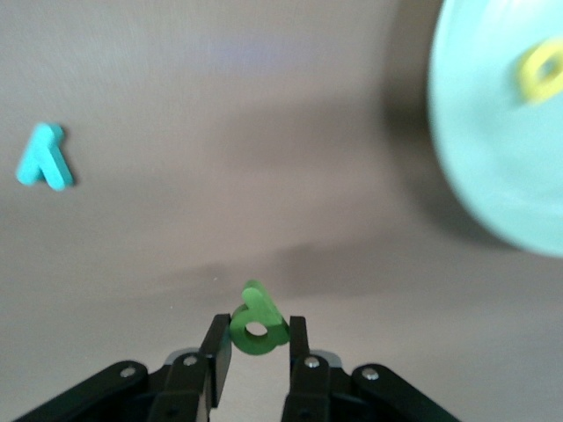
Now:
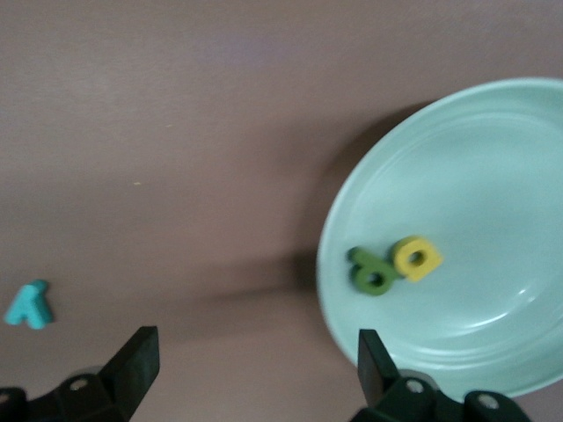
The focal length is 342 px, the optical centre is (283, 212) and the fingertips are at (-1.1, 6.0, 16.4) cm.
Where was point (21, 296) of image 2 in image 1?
[35, 142]
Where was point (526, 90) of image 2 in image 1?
out of view
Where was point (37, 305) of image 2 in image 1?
[54, 158]
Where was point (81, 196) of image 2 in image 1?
out of view
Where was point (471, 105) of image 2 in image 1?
out of view
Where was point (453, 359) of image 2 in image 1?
out of view
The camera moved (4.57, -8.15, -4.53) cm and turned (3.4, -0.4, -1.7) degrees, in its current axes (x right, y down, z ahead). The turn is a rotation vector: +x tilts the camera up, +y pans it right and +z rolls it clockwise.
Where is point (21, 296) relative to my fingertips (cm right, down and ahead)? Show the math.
Match in image 1: (35, 142)
Lens distortion: small
Without the rotation = (35, 142) rotated by (-3.4, 0.4, 1.7) degrees = (43, 156)
Disparity in y = 156 − 296 = -140 px
Pixels from centre = 156 − 212 = -56 px
Depth = (focal length × move down − pixels from centre × move ahead) / disparity = (342 × (-8.15) − (-56) × (-4.53)) / (-140) = (-2787.3 − 253.68) / (-140) = -3040.98 / (-140) = 21.7 cm
Right of the camera ≈ -16.9 cm
Down from the camera ≈ 5.4 cm
From the fingertips = (right, down, depth) − fingertips = (-16.9, 5.4, 21.7) − (-1.1, 6.0, 16.4) = (-15.8, -0.6, 5.3) cm
Would the fingertips close on that exact spot? no
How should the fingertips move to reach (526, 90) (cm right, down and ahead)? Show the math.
Match in image 1: out of view, so can't triangulate
Depth by eye ≈ 16.9 cm
Right of the camera ≈ 12.2 cm
Down from the camera ≈ -6.1 cm
From the fingertips = (right, down, depth) − fingertips = (12.2, -6.1, 16.9) − (-1.1, 6.0, 16.4) = (13.3, -12.1, 0.5) cm
Would the fingertips close on that exact spot? no
